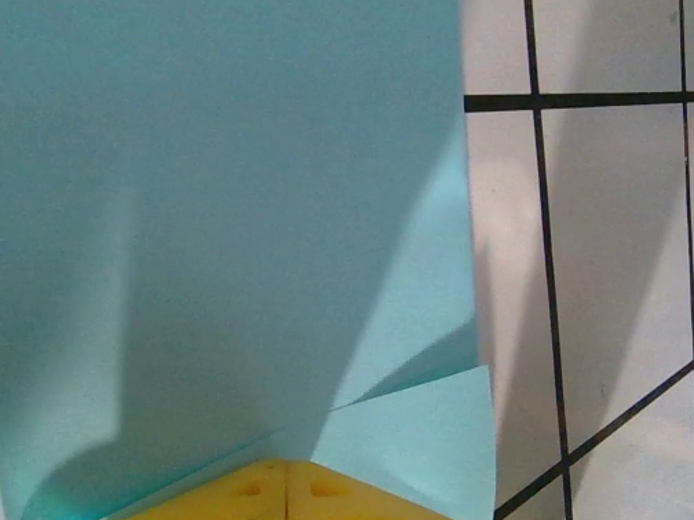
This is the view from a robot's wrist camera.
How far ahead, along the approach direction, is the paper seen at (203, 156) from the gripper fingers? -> Along where the gripper points, the separation between its tips and the paper seen at (203, 156) is 0.7 inches.
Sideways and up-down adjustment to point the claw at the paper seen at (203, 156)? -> To point right at the paper seen at (203, 156), I need to shift 0.5 inches left and 2.1 inches up.
